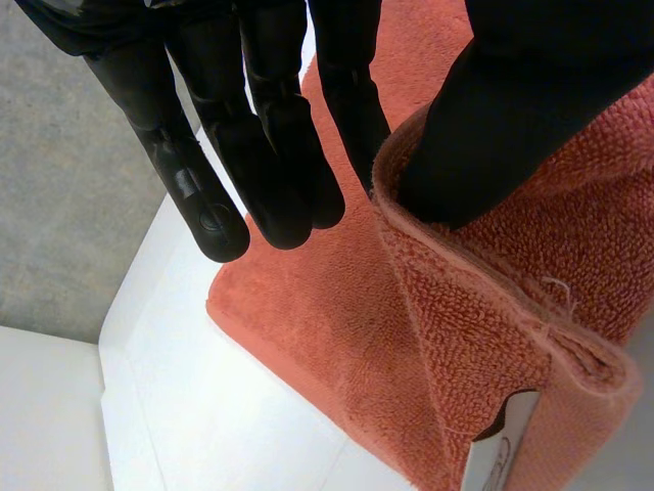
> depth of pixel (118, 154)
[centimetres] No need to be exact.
59 cm.
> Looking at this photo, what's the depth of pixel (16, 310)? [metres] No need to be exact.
0.58 m.
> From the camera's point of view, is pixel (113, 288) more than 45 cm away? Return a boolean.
True
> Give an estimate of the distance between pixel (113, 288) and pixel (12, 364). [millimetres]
173 mm.
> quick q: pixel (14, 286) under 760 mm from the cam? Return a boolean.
True
